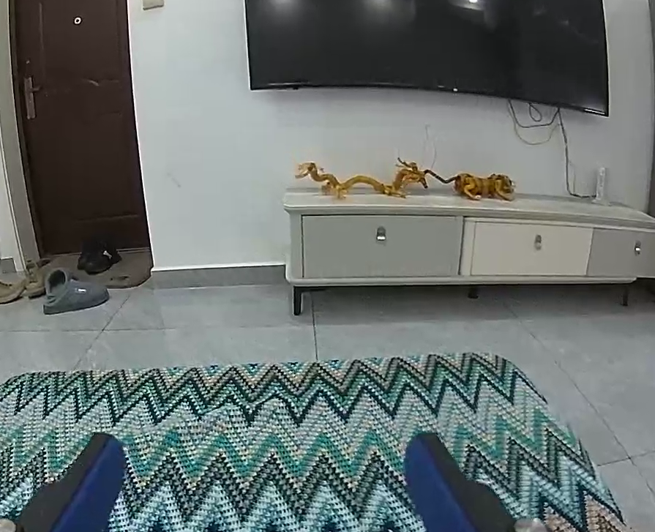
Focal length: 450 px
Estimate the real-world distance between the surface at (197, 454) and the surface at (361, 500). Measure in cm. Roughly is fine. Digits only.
14
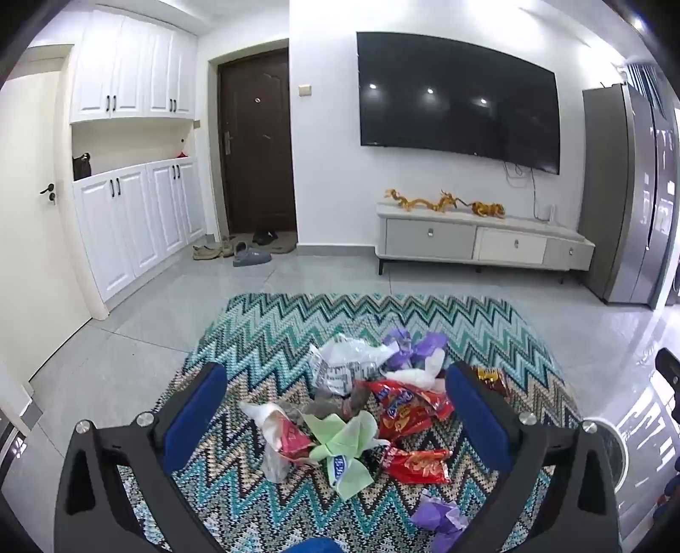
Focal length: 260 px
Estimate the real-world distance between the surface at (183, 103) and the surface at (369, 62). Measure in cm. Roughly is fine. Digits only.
174
